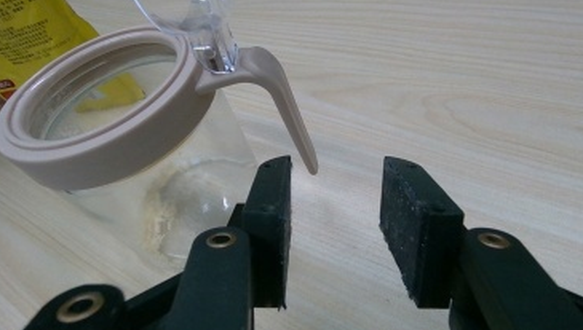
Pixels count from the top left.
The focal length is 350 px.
Along the viewing direction, how far away is the point at (571, 35) in meters? 0.223 metres
Between the point at (186, 118) and the point at (563, 179), what's the distance in meters? 0.176 metres
From where this photo was taken, how far away is the point at (563, 179) in meters? 0.163 metres
Depth to the point at (168, 94), please. I need it in meters. 0.116 metres
I want to know how far the point at (186, 118) is from the camera. I need it in meters. 0.122 metres
